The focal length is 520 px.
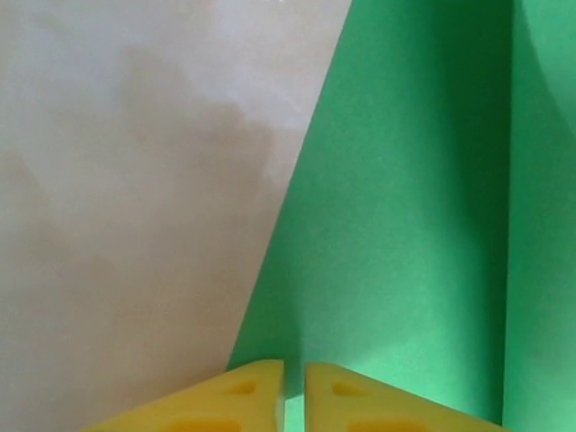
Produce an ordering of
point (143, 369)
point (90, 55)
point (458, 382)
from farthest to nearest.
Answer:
point (458, 382)
point (143, 369)
point (90, 55)

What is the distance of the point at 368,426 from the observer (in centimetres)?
7.2

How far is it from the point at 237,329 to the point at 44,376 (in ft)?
0.097

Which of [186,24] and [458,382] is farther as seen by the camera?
[458,382]

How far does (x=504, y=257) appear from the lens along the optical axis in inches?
3.98

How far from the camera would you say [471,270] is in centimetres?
9.9

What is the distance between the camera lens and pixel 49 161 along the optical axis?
0.209ft

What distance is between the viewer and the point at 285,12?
0.066 metres

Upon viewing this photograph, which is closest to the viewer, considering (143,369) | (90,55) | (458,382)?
(90,55)

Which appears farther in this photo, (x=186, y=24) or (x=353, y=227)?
(x=353, y=227)

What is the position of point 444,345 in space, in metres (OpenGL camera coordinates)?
(0.032, -0.026, -0.106)

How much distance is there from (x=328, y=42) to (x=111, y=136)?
32 millimetres

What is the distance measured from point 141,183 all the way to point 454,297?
63 mm

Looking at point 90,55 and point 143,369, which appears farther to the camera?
point 143,369

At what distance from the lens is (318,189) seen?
0.079 meters

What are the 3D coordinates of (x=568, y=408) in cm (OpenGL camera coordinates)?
(5.7, -3.9, -10.5)

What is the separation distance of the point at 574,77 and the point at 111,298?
86 mm

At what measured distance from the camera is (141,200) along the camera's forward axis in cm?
7.1

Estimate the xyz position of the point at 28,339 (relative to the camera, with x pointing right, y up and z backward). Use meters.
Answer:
(-0.036, -0.017, -0.073)

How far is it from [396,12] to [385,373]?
0.068 meters

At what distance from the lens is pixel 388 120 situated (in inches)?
3.05

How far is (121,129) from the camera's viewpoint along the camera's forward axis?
0.065m

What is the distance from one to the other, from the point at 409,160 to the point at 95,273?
0.164 feet
